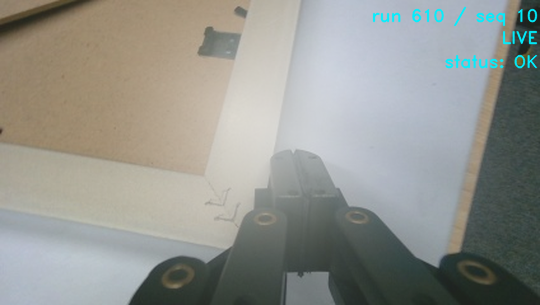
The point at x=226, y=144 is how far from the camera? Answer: 0.111 m
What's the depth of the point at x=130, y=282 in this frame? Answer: 0.098 m
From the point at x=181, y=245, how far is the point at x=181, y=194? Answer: 0.019 m
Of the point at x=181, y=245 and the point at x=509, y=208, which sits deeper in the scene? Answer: The point at x=509, y=208
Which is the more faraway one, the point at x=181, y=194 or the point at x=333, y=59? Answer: The point at x=333, y=59
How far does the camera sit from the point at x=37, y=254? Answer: 0.116 m
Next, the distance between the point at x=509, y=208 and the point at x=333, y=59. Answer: 0.946 m
